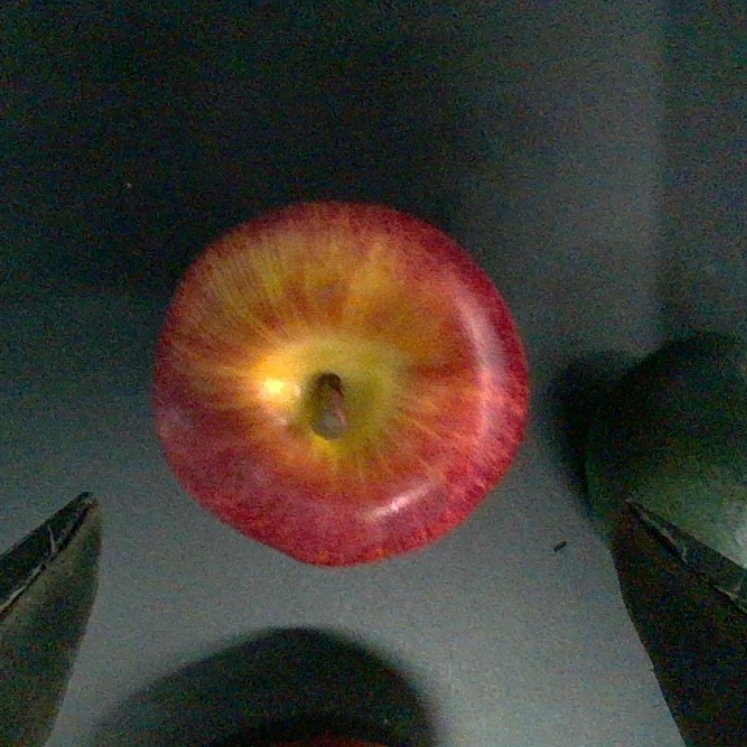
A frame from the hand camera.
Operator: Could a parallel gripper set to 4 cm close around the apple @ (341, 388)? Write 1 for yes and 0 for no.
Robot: 0
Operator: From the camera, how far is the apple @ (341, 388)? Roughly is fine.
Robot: The distance between the lens and the apple @ (341, 388) is 11 cm.
